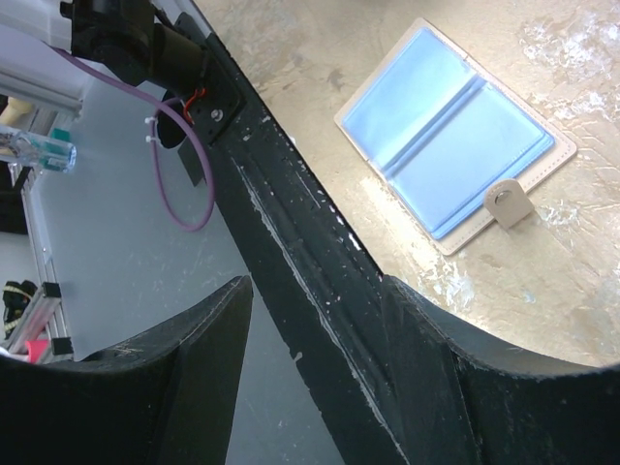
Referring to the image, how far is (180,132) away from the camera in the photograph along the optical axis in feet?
1.555

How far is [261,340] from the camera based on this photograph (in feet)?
1.177

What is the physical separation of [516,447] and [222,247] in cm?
37.5

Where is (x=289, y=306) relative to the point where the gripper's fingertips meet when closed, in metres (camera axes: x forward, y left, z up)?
(0.192, 0.024, -0.043)

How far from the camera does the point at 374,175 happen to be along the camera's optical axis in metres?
0.311

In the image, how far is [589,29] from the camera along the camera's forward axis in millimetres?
229

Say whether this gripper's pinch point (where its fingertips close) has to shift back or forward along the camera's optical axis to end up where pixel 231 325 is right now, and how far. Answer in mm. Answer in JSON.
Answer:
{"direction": "back", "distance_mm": 35}

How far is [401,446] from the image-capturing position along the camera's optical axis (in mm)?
269

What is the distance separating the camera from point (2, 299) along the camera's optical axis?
213.7cm

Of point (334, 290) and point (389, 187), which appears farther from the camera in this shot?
point (334, 290)

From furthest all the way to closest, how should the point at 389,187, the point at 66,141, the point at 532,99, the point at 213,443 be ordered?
the point at 66,141
the point at 389,187
the point at 532,99
the point at 213,443

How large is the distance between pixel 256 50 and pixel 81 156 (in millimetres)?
420

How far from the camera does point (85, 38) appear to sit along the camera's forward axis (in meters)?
0.338

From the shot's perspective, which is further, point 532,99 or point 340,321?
point 340,321

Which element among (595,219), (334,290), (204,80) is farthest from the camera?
(204,80)

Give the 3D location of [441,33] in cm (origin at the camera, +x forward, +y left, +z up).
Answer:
(28.4, -9.3, 15.4)

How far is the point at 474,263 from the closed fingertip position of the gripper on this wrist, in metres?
0.152

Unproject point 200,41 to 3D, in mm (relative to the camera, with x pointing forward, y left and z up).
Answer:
(466, 145, 243)

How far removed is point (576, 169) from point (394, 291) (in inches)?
6.94

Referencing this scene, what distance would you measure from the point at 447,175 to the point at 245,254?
0.208 m

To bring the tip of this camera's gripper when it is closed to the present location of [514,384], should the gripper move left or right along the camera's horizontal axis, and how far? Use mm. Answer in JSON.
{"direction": "right", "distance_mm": 27}

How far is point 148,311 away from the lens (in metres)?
0.477

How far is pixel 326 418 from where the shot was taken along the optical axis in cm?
30.7

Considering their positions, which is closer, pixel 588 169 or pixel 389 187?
pixel 588 169

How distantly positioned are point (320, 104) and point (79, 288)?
19.87 inches

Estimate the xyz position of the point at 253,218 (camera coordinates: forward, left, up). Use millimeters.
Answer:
(380, 64, 20)

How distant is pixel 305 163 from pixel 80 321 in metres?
0.476
